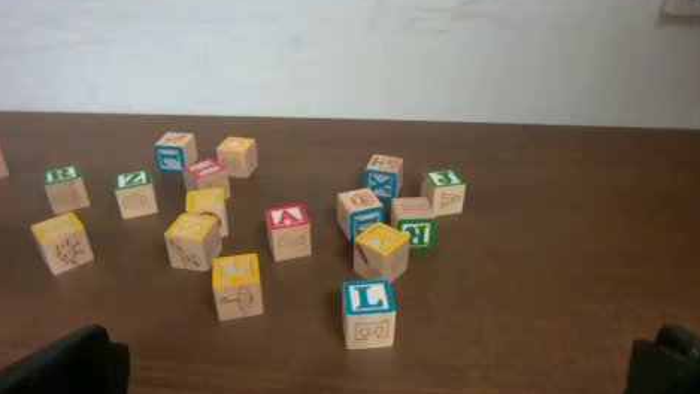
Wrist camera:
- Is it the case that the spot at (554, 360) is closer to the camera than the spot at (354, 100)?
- yes
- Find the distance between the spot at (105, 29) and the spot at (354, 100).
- 315mm
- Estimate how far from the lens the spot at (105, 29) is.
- 576mm
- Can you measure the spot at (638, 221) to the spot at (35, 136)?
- 658mm
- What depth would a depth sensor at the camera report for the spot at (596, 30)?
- 557mm
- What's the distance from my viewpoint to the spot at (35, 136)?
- 573mm
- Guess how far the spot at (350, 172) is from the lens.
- 507mm
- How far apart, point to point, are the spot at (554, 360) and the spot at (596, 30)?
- 422mm
